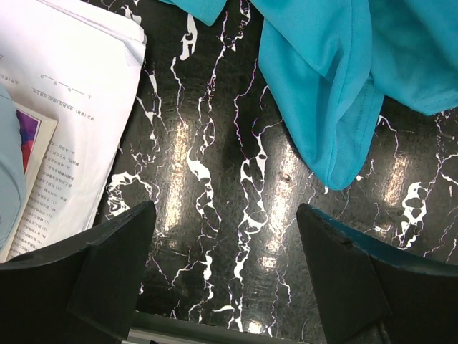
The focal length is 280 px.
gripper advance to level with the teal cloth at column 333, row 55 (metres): 0.139
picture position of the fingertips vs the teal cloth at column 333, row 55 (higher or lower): lower
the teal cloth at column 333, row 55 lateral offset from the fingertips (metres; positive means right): +0.085
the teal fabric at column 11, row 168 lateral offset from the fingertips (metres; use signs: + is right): -0.173
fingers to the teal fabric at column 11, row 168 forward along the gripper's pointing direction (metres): 0.063
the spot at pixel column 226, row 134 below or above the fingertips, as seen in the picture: above
